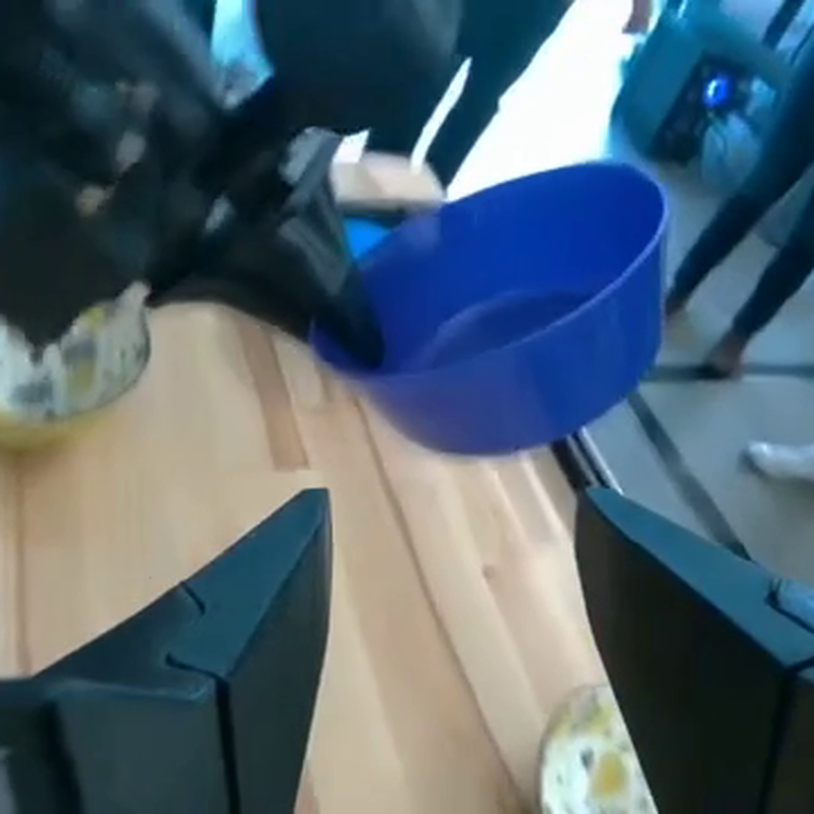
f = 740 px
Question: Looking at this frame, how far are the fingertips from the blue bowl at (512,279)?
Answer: about 19.1 centimeters

